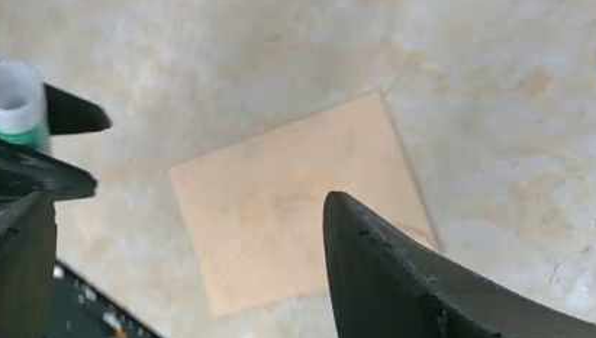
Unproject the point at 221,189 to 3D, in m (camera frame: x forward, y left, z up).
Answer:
(0.446, 0.055, -0.014)

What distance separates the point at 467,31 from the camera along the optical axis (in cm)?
40.3

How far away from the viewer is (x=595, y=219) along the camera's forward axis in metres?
0.394

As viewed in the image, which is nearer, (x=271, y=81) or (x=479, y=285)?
(x=479, y=285)

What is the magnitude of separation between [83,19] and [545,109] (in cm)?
33.1

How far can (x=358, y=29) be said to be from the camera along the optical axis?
0.418 m

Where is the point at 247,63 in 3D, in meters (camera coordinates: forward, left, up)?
(0.437, 0.036, 0.075)

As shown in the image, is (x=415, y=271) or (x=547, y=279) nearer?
(x=415, y=271)

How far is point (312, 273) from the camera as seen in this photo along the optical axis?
1.419 feet

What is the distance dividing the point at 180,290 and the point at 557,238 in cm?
24.9

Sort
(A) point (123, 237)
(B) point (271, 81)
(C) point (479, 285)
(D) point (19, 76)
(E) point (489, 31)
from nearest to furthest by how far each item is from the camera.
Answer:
(C) point (479, 285) < (D) point (19, 76) < (E) point (489, 31) < (B) point (271, 81) < (A) point (123, 237)

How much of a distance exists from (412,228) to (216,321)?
0.153 metres

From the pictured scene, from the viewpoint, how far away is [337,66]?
42.3cm

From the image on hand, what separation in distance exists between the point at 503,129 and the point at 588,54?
6.4cm

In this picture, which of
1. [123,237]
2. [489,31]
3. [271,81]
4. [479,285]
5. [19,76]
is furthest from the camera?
[123,237]

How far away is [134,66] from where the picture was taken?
457mm

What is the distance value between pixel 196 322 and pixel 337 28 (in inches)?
9.07

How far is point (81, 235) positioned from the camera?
476 mm

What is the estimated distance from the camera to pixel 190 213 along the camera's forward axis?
0.453 metres

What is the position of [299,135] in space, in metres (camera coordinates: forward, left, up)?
(0.430, 0.000, 0.023)

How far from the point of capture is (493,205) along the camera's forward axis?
0.407 metres

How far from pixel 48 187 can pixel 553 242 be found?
309mm

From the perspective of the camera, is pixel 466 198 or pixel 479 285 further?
pixel 466 198
